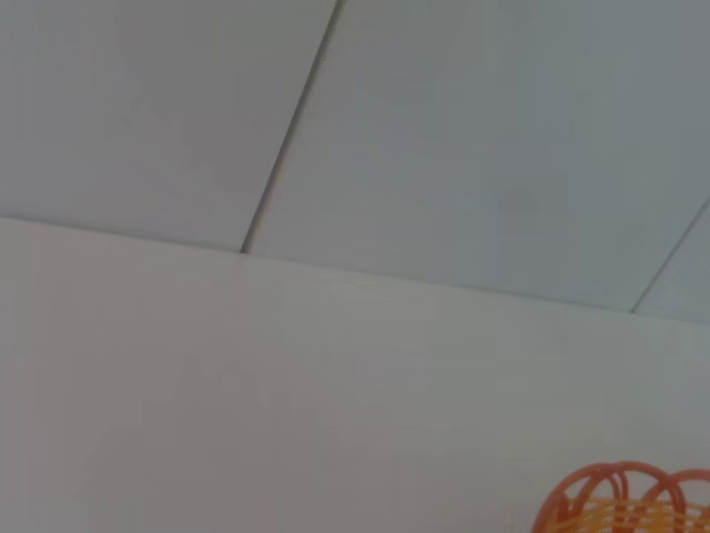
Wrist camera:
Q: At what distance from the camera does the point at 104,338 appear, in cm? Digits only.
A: 28.6
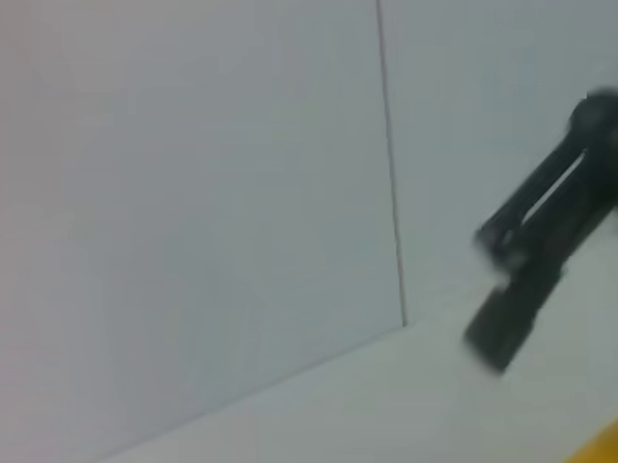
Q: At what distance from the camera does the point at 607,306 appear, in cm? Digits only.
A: 72.3
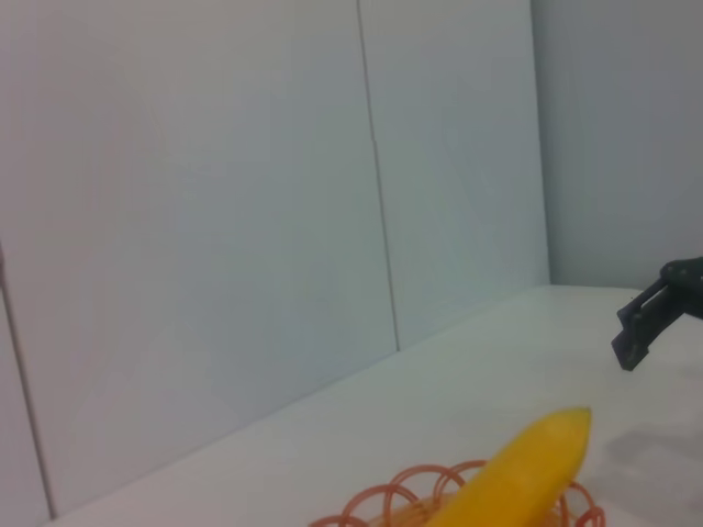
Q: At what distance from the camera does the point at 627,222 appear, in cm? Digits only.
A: 89.5
